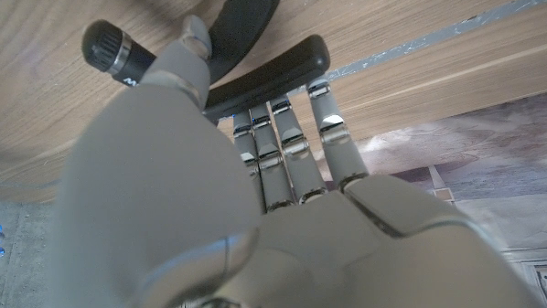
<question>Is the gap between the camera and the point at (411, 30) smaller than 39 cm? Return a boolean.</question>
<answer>True</answer>
